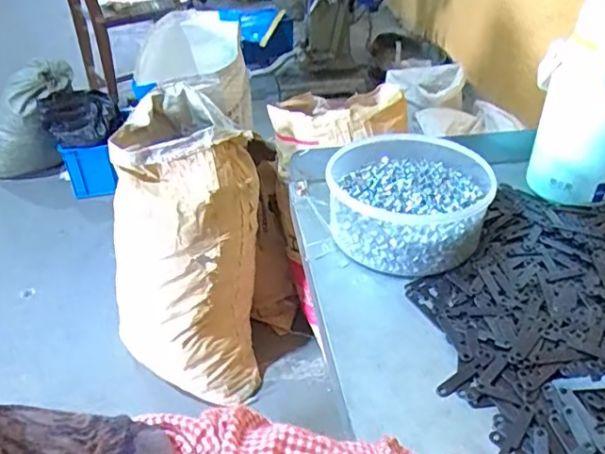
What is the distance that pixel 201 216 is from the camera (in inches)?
47.67

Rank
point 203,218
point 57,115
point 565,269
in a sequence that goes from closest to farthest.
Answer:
1. point 565,269
2. point 203,218
3. point 57,115

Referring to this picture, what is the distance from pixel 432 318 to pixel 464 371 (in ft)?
0.198

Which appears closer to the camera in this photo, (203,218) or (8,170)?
(203,218)

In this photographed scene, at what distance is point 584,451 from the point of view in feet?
1.140

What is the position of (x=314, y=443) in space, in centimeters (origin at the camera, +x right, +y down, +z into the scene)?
(0.6, 10.9, 28.8)

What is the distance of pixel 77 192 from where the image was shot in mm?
2048

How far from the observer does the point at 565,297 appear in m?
0.459

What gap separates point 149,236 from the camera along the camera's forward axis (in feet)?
4.117

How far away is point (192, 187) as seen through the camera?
124.5 cm

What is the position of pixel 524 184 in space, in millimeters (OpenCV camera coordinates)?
(247, -48, 633)

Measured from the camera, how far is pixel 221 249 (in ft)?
4.197

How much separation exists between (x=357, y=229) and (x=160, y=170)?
2.664 feet

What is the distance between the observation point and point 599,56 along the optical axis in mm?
501

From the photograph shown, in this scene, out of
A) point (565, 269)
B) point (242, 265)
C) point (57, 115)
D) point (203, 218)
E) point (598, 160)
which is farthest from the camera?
point (57, 115)

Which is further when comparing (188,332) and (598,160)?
(188,332)

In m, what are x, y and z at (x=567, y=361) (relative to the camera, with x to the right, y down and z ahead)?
(0.187, 0.094, 0.401)

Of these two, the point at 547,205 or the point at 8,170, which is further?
the point at 8,170

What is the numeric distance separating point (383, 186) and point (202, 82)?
1.089 metres

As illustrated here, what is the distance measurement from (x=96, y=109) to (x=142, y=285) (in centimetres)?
95.2

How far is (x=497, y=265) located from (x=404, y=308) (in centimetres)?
9.8

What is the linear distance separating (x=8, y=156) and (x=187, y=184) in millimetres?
1444

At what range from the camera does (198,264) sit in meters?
1.245
